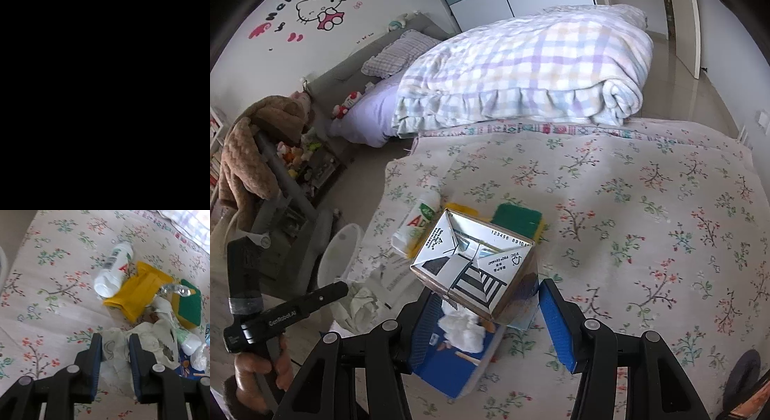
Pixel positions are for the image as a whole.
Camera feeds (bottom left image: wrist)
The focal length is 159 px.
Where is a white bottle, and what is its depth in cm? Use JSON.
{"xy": [114, 271], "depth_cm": 22.5}
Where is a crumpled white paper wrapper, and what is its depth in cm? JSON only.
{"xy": [116, 356], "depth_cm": 10.3}
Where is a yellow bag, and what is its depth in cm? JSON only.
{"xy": [140, 292], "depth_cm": 23.7}
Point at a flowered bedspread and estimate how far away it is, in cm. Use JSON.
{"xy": [49, 297], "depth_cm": 20.4}
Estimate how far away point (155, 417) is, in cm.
18.4
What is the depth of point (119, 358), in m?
0.103
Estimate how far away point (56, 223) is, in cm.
26.3
